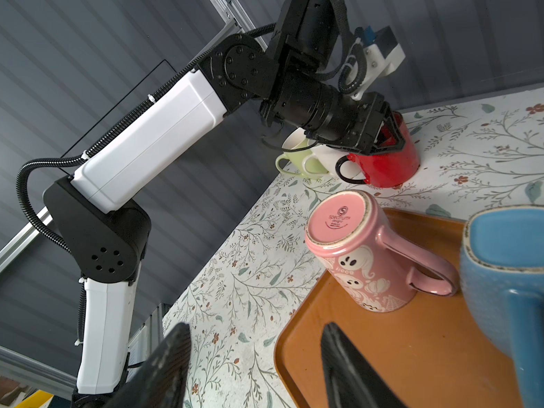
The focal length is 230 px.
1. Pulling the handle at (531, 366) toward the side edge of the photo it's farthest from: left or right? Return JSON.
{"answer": "left"}
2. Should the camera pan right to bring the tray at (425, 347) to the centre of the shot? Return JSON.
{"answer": "yes"}
